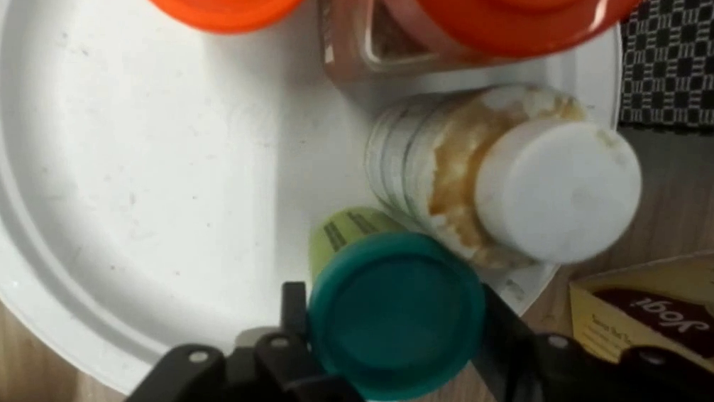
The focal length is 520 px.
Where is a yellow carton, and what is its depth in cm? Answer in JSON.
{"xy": [666, 304], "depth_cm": 17.2}
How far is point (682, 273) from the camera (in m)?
0.189
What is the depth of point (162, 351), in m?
0.188
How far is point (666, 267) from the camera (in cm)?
19.7
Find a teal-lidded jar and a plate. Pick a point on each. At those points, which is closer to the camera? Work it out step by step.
Teal-lidded jar: pixel (398, 297), depth ≈ 14.8 cm
Plate: pixel (143, 144), depth ≈ 18.1 cm
Depths: 14.8 < 18.1
Answer: teal-lidded jar
